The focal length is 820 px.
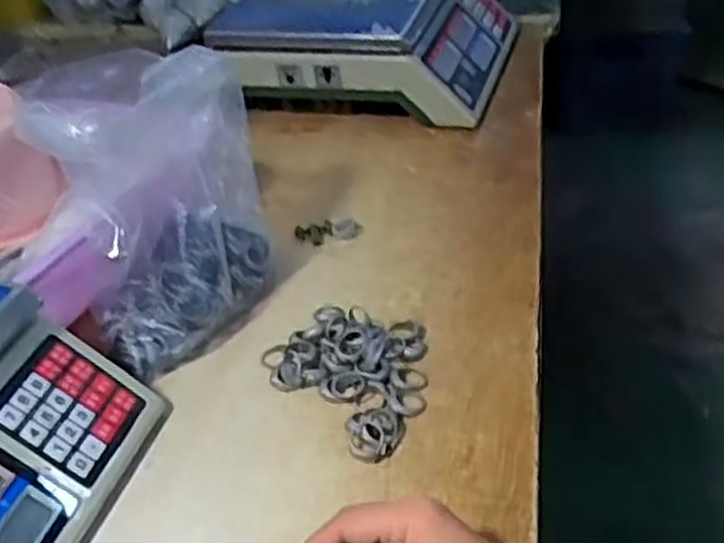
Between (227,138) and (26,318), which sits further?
(227,138)

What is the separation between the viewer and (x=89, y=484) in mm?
496

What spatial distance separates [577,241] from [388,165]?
1.06 metres

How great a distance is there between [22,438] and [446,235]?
0.38 m

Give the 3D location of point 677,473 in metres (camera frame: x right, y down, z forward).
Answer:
(0.557, 0.356, 1.414)

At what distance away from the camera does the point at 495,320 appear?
61.0 centimetres

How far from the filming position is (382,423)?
52.2 centimetres

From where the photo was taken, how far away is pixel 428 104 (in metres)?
0.87

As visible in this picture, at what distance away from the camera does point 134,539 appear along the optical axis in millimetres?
480

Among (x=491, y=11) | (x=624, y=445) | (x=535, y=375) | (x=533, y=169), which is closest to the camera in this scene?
(x=535, y=375)

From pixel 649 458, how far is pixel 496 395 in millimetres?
1002

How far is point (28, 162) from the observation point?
2.054 feet

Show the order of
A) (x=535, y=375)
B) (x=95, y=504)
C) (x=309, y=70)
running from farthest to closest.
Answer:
(x=309, y=70), (x=535, y=375), (x=95, y=504)

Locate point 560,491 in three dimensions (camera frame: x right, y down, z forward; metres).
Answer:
(0.336, 0.372, 1.367)

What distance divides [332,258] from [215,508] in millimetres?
267

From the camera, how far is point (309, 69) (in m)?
0.87

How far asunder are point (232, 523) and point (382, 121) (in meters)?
0.52

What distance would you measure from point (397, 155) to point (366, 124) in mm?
79

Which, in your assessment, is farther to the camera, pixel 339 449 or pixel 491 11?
pixel 491 11

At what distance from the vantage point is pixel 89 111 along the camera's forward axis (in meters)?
0.56

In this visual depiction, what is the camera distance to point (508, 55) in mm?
1005

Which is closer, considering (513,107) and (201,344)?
(201,344)

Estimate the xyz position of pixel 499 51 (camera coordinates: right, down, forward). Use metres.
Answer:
(0.163, -0.260, 0.987)
